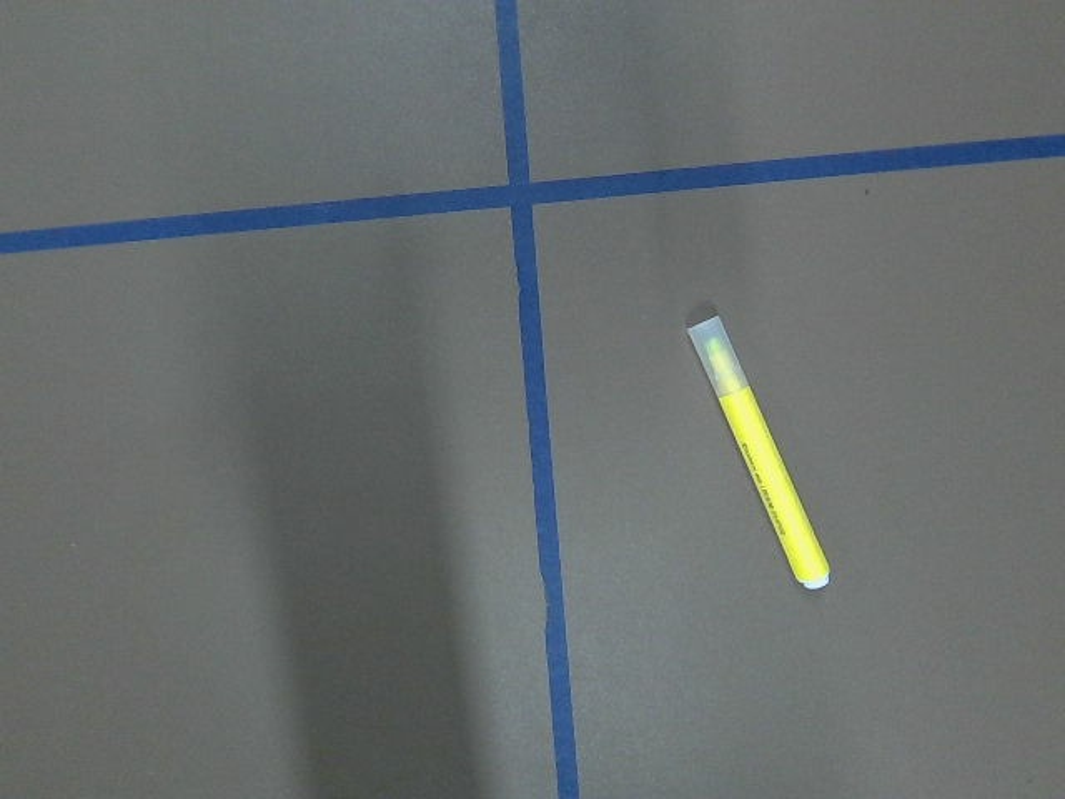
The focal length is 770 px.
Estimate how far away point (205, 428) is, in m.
0.37
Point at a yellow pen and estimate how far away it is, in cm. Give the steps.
Position in the image: (711, 342)
Opposite edges: (702, 321), (818, 586)
Size in the image = √((818 - 702)² + (586 - 321)²) = 289 px
Real size ≈ 13.4 cm
Distance from the camera = focal length × real size / size in the image = 770 × 13.4 / 289 = 35.7 cm
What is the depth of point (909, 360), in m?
0.36
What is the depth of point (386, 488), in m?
0.37
